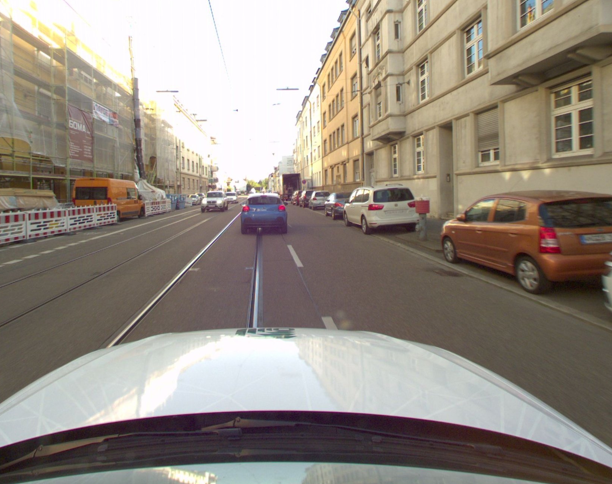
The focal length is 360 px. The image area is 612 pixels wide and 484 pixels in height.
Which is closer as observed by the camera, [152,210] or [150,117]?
[152,210]

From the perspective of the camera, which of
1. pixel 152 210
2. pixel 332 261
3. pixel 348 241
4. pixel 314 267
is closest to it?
pixel 314 267

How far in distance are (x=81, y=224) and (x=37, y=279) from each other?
32.9 ft

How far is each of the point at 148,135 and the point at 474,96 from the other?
1154 inches

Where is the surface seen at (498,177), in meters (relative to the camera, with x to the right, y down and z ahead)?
(6.09, -2.10, 12.36)

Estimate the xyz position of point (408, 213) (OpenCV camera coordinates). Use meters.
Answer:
(3.44, -1.03, 12.96)

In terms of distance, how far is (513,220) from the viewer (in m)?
6.21

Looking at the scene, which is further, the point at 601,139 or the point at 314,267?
the point at 601,139

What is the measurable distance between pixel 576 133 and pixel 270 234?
9664 mm

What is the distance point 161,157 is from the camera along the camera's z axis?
3541 cm

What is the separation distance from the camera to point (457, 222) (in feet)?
26.2

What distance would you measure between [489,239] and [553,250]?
1.27 meters

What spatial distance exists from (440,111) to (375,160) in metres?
8.90

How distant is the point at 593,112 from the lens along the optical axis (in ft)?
28.5

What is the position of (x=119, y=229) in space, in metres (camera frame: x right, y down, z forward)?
(-8.33, -0.52, 15.28)

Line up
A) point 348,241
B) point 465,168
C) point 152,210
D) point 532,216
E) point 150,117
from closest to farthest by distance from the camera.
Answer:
point 532,216, point 348,241, point 465,168, point 152,210, point 150,117

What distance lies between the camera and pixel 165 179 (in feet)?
122

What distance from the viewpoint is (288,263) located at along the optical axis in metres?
7.99

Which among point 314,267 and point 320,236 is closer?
point 314,267

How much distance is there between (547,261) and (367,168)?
2178 cm

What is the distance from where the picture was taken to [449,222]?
27.2ft

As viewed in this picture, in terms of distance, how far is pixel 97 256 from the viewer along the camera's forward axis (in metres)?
8.60

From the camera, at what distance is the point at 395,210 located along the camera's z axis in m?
12.8
